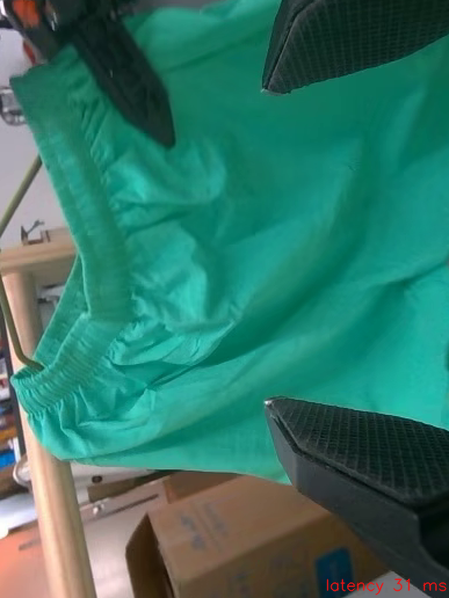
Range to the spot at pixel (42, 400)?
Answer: Roughly 30.8 centimetres.
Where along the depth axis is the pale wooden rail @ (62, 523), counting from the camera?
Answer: Its depth is about 30.9 centimetres.
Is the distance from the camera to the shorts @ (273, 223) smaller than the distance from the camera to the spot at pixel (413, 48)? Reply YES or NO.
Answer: NO.
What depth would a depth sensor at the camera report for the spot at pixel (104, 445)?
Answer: 29.6 centimetres.
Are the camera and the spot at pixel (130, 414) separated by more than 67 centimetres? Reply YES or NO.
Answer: NO.
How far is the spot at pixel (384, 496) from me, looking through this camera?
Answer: About 6.2 centimetres from the camera.
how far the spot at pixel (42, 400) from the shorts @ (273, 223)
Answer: Approximately 19.4 centimetres.
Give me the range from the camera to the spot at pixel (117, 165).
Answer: Around 25.8 centimetres.
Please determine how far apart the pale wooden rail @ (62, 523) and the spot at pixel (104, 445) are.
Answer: 6.5 centimetres or so.
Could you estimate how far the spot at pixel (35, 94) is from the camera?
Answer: Its depth is about 24.1 centimetres.
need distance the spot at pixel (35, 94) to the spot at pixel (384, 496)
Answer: It's about 25.7 centimetres.
